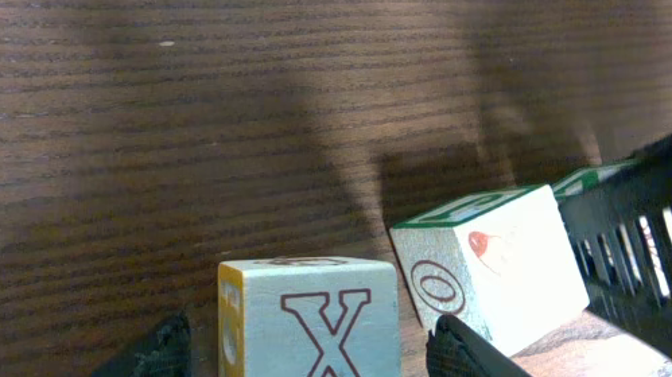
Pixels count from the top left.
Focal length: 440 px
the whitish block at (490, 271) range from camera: 9.4 cm
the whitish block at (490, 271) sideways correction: 4.0 cm to the right
